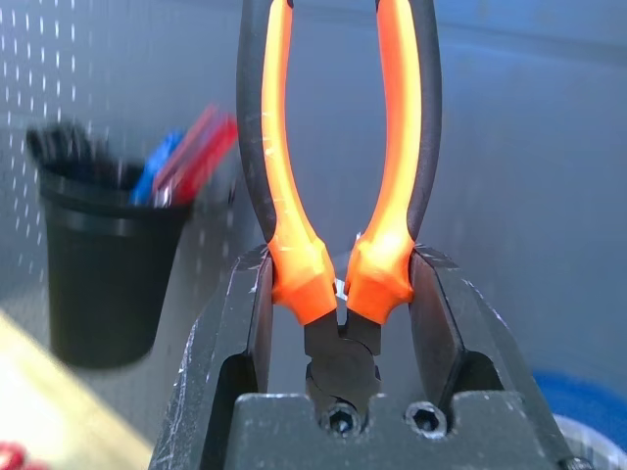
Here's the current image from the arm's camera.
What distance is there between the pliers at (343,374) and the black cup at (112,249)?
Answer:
149 mm
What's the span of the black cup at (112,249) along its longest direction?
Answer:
130 mm
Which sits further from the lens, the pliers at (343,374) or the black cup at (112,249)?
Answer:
The black cup
